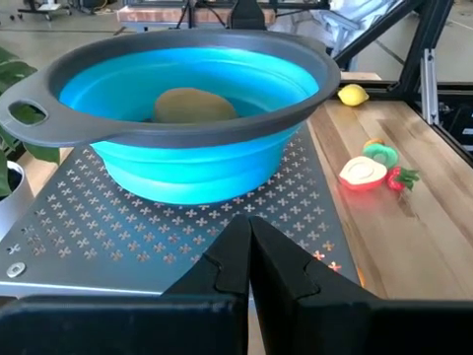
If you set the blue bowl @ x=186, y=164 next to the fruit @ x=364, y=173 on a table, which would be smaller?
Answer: The fruit.
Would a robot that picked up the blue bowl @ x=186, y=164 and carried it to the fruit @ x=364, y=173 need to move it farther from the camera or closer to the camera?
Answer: Farther.
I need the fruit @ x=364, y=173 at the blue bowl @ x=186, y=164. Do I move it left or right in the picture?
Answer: Left.
